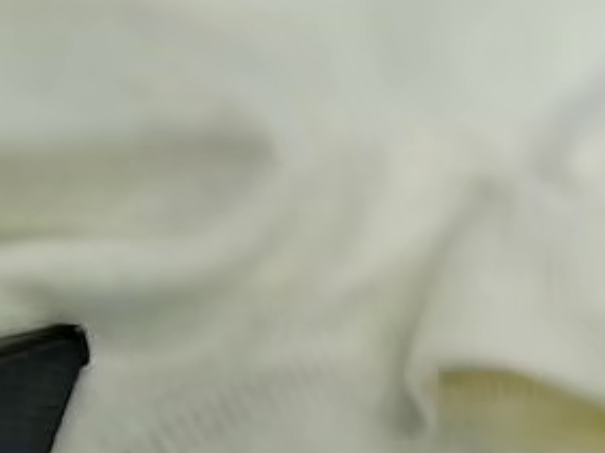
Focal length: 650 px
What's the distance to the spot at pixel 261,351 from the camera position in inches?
Depth: 4.1 inches.
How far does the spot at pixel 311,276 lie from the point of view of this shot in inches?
I'd estimate 4.3 inches.
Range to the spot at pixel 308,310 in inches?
Depth: 4.2 inches.
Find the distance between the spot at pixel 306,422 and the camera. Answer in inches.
Around 4.0 inches.
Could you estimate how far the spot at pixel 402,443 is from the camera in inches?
Roughly 4.1 inches from the viewpoint.
